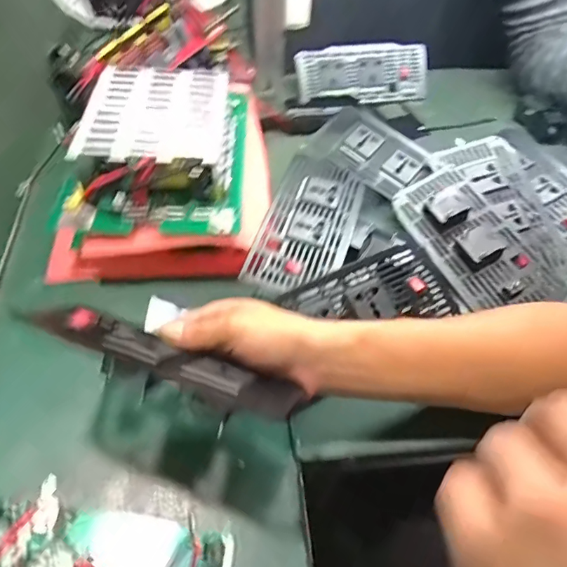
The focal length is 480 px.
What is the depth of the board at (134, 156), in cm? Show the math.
Opposite edges: (64, 156), (245, 156)
Actual span ≈ 19.5 cm
Apparent span = 245 - 64 = 181 px
Depth = focal length × actual span / apparent span = 480 × 19.5 / 181 = 51.7 cm
